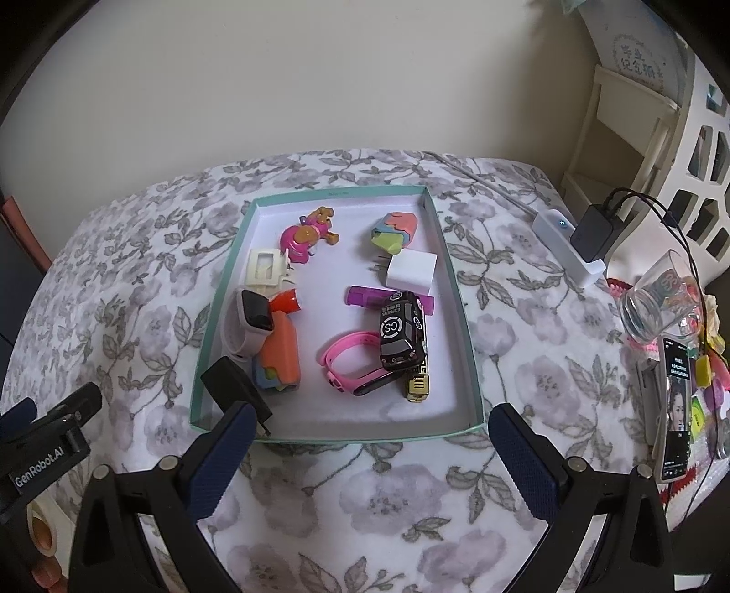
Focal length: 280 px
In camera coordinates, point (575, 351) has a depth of 23.3 centimetres.
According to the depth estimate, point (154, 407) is 21.5 centimetres from the camera.
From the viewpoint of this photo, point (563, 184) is 45.2 centimetres away.
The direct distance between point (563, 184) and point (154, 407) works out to 78.6 centimetres.
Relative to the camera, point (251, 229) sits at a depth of 32.2 centimetres.
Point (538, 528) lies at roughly 15.2 centimetres from the camera.
